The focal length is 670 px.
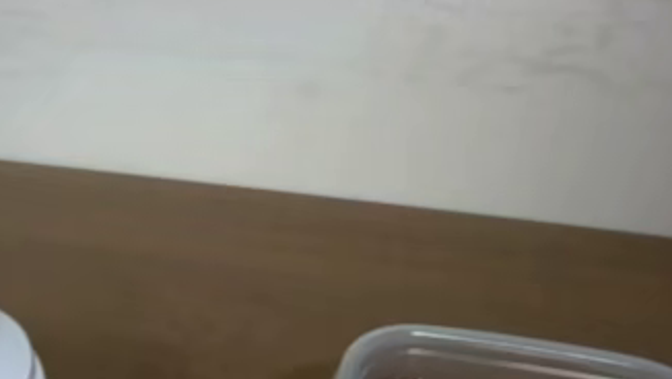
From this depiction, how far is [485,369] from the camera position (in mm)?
312

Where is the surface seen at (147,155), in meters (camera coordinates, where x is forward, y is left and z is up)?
(0.642, 0.185, 0.034)

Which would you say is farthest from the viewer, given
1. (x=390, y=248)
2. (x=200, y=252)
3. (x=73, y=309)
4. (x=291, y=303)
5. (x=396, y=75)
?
(x=396, y=75)

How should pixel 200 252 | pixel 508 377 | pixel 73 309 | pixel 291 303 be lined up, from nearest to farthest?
pixel 508 377 < pixel 73 309 < pixel 291 303 < pixel 200 252

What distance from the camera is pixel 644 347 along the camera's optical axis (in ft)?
1.523

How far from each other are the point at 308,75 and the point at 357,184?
11.0 cm

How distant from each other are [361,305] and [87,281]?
0.196 m

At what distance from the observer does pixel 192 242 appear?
20.82 inches

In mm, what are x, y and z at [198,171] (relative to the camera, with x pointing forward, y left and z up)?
(644, 134, 17)

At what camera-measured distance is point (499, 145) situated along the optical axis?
614 mm

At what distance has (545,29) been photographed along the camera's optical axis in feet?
1.895

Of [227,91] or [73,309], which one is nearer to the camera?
[73,309]

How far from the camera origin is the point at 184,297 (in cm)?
45.2

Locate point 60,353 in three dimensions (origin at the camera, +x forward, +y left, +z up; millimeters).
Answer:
(379, 167, -99)

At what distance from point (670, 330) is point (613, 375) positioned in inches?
8.19

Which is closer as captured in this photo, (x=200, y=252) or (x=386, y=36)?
(x=200, y=252)

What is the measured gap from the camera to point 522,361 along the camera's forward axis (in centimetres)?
31.2

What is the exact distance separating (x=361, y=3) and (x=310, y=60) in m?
0.063

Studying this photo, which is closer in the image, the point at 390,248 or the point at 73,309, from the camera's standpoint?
the point at 73,309

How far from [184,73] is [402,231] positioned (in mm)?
242

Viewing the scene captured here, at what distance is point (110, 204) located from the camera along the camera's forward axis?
0.575 m

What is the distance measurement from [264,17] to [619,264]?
0.353 metres

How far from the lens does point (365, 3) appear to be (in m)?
0.579
